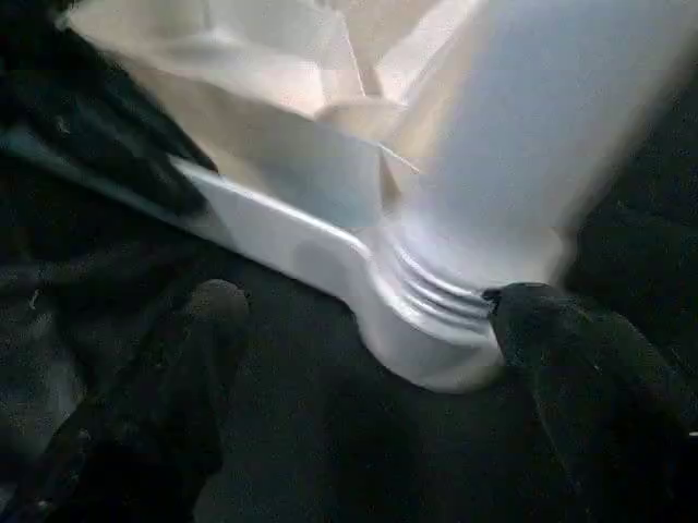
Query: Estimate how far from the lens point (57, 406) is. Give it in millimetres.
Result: Its depth is about 146 millimetres.
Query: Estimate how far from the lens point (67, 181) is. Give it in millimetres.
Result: Its depth is about 213 millimetres.
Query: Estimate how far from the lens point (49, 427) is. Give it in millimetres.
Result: Its depth is about 141 millimetres.
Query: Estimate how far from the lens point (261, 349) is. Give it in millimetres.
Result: Its depth is about 171 millimetres.
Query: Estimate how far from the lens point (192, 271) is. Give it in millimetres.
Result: Its depth is about 190 millimetres.
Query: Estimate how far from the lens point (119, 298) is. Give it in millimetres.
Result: Its depth is about 177 millimetres.
